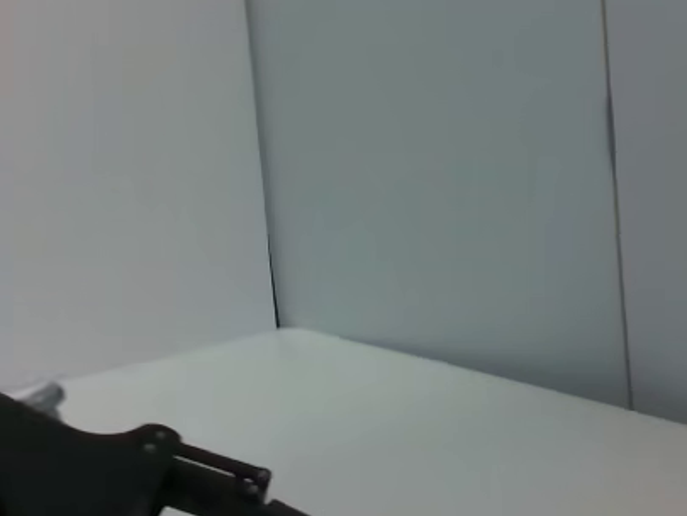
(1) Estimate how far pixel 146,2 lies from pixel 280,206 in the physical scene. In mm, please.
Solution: 213 mm
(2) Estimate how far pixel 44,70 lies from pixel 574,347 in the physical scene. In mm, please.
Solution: 457 mm
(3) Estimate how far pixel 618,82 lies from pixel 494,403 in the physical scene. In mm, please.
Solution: 223 mm
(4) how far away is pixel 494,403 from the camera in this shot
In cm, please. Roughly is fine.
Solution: 69 cm
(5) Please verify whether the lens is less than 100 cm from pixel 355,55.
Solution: yes
